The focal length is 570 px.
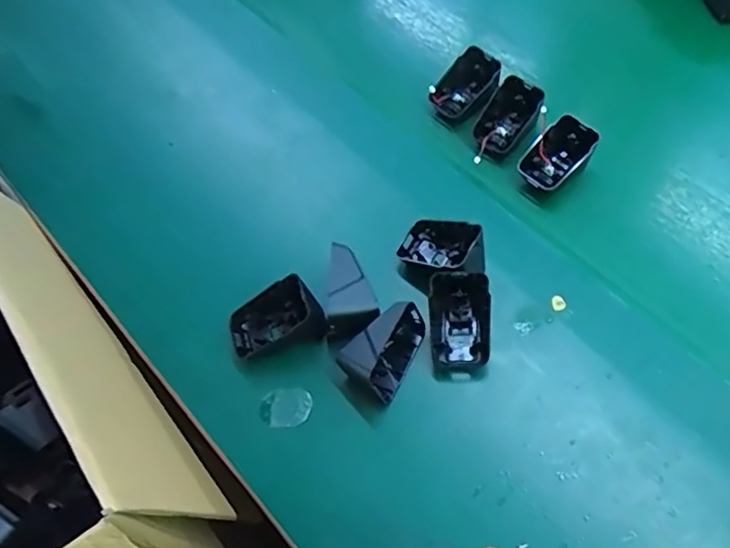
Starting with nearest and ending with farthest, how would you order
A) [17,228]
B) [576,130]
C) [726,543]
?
[726,543] < [576,130] < [17,228]

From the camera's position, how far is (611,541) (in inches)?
13.21

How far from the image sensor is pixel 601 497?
13.78 inches

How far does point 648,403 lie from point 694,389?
36 mm

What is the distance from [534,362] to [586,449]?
0.243ft

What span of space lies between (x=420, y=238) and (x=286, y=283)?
11.5 cm

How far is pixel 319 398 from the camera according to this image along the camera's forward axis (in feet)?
1.410

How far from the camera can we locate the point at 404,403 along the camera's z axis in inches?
16.37

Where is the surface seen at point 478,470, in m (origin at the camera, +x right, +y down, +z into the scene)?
(0.080, 0.138, 0.382)

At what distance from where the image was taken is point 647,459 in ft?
1.171

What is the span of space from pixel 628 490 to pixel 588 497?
0.090ft

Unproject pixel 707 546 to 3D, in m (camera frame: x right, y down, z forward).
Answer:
(0.219, 0.175, 0.324)

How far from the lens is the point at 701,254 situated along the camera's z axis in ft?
1.456

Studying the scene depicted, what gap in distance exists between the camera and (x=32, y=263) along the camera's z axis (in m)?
0.620

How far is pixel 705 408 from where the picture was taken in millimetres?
369

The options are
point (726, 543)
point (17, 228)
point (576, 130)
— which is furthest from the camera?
point (17, 228)

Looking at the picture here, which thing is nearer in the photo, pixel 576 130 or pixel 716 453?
pixel 716 453

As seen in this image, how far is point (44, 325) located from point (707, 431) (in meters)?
0.643

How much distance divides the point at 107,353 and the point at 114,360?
13 millimetres

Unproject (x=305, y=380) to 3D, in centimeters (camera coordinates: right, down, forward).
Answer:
(-4.1, 8.2, 44.1)

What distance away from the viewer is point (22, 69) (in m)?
1.351

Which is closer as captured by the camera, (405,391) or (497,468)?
(497,468)
